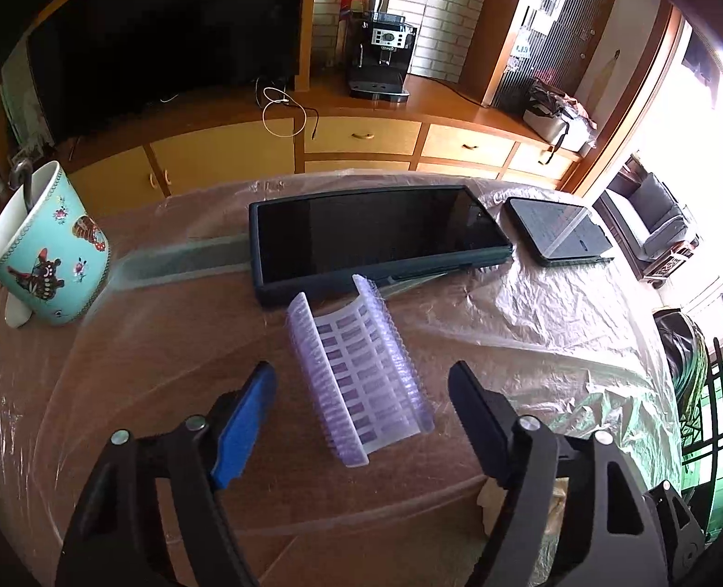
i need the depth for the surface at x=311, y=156 roughly 0.966m
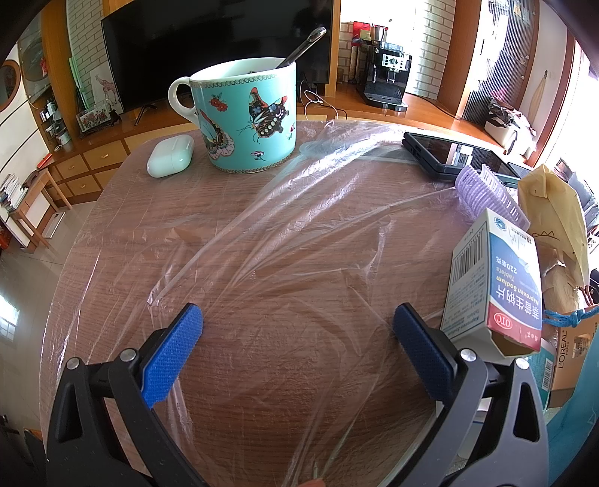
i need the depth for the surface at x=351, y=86 roughly 1.146m
